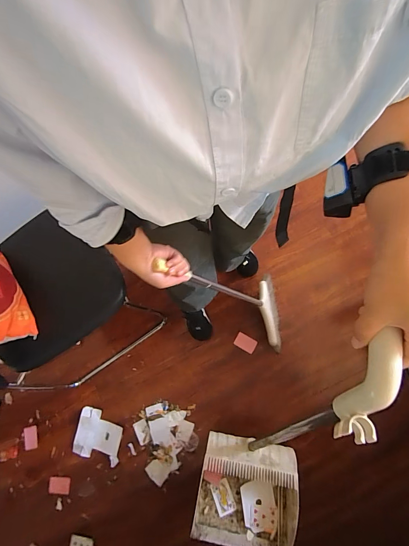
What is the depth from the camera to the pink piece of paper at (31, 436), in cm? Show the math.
Edge pixels: (29, 426), (32, 450)
Real size across the view ≈ 9.8 cm
Apparent size = √((32 − 29)² + (450 − 426)²) = 24 px
Focal length ≈ 290 px
Depth = focal length × real size / apparent size = 290 × 9.8 / 24 = 118.4 cm
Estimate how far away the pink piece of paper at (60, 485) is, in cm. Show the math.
Edge pixels: (48, 486), (70, 486)
Real size across the view ≈ 8.6 cm
Apparent size = 70 − 48 = 22 px
Depth = focal length × real size / apparent size = 290 × 8.6 / 22 = 113.4 cm
